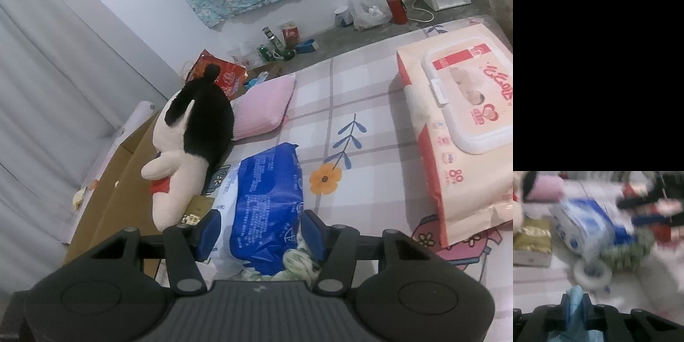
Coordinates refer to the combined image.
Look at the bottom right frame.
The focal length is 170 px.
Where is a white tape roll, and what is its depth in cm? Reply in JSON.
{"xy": [595, 274], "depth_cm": 20.9}
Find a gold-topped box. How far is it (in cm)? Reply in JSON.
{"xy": [532, 245], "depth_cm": 19.4}
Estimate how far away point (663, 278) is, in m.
0.219
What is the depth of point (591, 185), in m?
0.426
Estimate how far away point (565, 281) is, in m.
0.200
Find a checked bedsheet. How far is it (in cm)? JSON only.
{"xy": [519, 282], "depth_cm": 19.0}
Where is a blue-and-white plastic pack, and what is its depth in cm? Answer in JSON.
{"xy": [584, 221], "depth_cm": 20.2}
